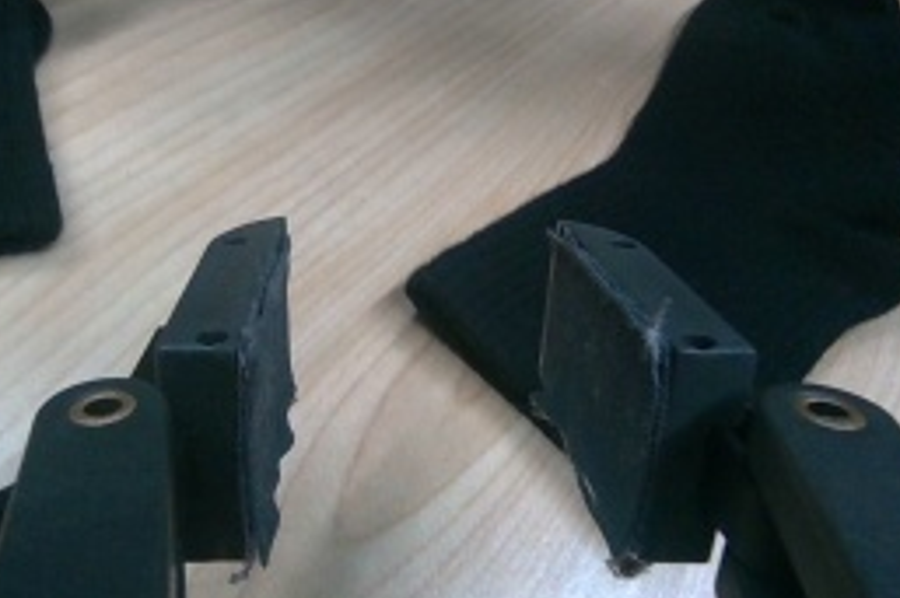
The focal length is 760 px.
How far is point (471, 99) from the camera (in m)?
0.228
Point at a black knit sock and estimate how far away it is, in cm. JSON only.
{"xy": [761, 183], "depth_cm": 21.9}
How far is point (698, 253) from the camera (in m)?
0.197
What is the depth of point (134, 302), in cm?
15.6
